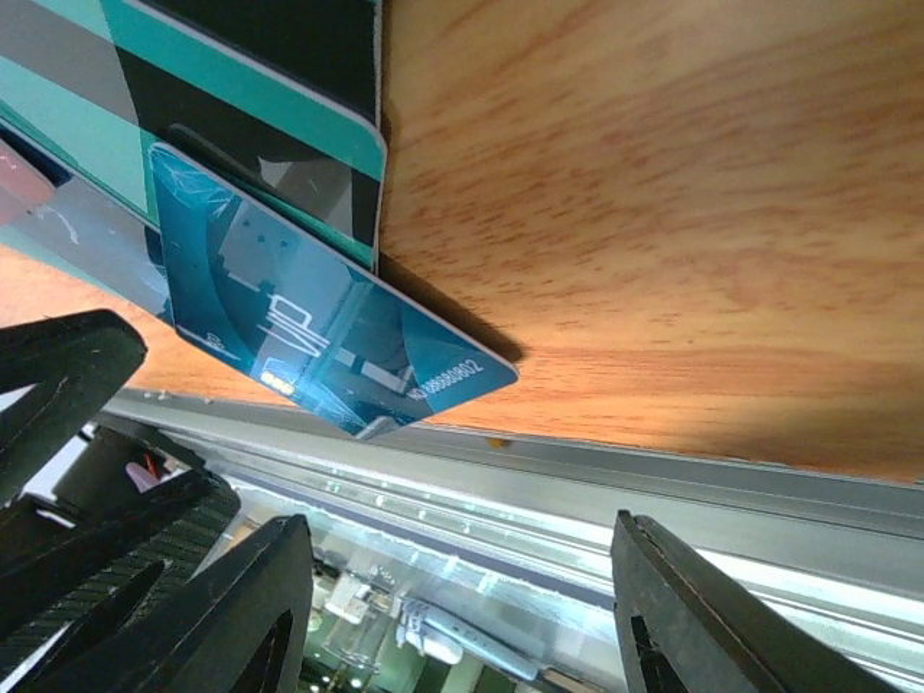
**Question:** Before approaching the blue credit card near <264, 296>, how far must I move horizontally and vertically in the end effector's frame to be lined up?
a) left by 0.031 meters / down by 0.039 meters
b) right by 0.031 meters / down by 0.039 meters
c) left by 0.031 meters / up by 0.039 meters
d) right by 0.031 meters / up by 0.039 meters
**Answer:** c)

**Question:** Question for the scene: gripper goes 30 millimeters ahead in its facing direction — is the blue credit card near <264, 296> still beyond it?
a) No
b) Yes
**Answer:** a)

